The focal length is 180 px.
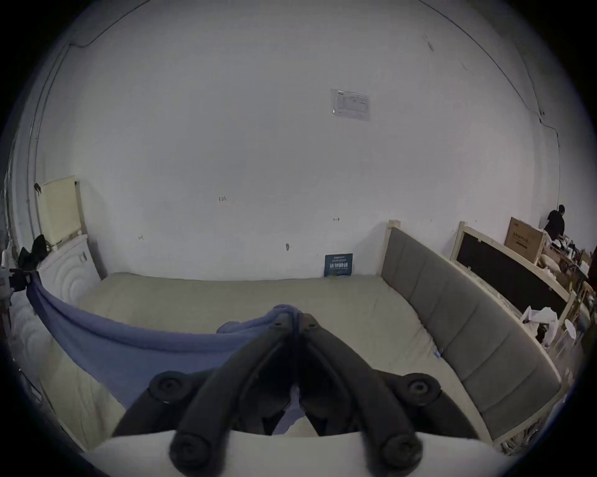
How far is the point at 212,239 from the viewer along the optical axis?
0.912 meters

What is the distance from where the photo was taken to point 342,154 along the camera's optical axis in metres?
0.827

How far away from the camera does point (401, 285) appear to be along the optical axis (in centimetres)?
77.5

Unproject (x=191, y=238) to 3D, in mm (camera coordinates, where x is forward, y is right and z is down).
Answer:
(893, -613, -3)

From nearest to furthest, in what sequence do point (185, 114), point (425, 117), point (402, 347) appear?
1. point (402, 347)
2. point (185, 114)
3. point (425, 117)

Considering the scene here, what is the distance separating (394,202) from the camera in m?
0.952

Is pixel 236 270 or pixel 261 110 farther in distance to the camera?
pixel 236 270

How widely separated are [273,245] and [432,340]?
892 millimetres

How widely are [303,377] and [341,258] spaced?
997 mm

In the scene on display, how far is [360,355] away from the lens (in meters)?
0.512

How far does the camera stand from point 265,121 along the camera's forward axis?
727 millimetres

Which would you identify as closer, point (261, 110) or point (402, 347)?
point (402, 347)

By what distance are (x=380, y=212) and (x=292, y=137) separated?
0.641 metres

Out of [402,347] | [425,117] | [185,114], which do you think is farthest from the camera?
[425,117]

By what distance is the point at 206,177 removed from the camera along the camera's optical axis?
78.9cm

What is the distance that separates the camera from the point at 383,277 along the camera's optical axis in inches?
37.57

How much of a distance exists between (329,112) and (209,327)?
45.03 inches

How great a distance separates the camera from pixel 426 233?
1064mm

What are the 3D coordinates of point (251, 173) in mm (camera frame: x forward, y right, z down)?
(816, -233, -321)

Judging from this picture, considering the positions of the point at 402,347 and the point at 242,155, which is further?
the point at 242,155

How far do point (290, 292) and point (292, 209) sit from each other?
0.433m

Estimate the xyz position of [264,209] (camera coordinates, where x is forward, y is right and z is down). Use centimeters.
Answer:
(89.0, -17.4, -15.1)

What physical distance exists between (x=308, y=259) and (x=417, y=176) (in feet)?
2.852
